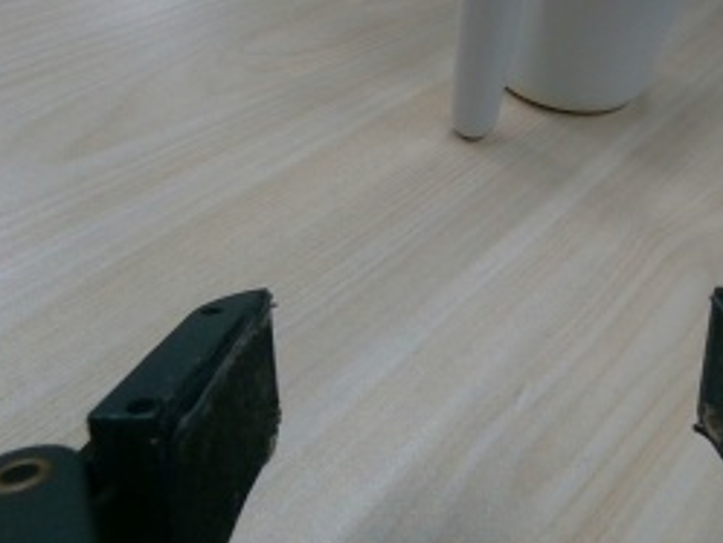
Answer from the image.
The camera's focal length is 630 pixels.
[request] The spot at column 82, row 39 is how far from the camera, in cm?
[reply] 27.2 cm.
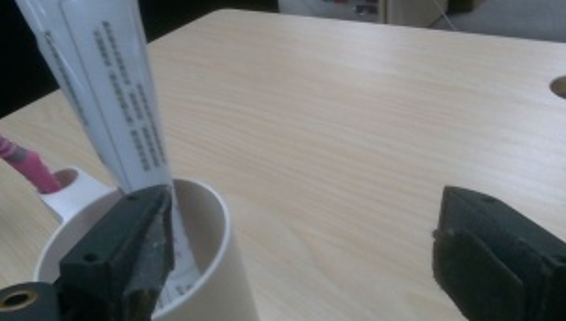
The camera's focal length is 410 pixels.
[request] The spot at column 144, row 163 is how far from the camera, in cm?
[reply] 14.5 cm.
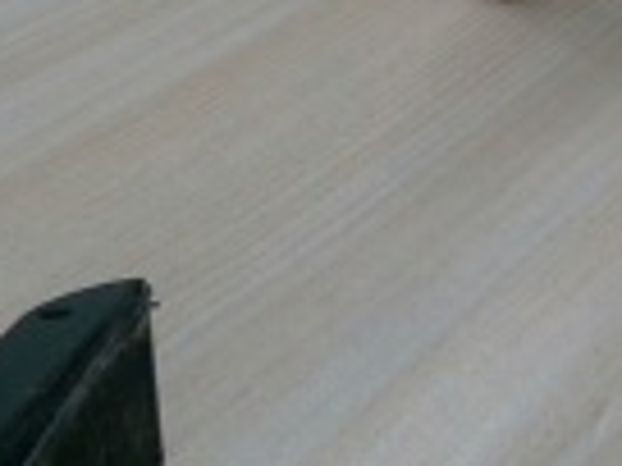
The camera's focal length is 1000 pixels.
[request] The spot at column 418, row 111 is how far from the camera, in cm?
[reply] 20.6 cm.
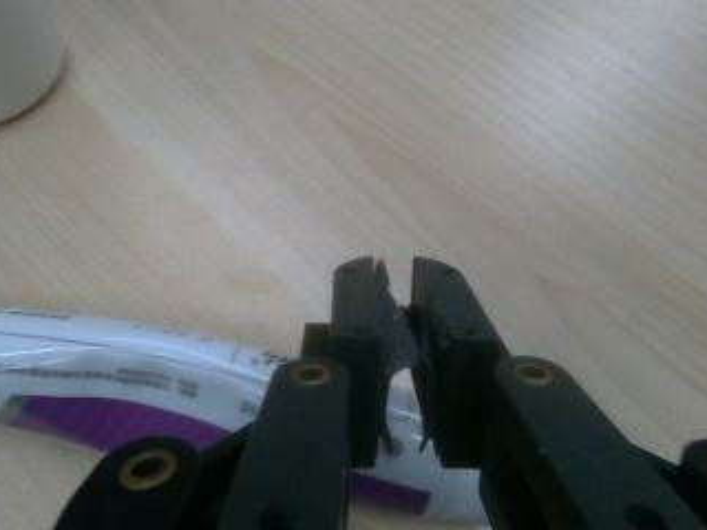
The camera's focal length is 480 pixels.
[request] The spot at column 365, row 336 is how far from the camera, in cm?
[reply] 7.7 cm.
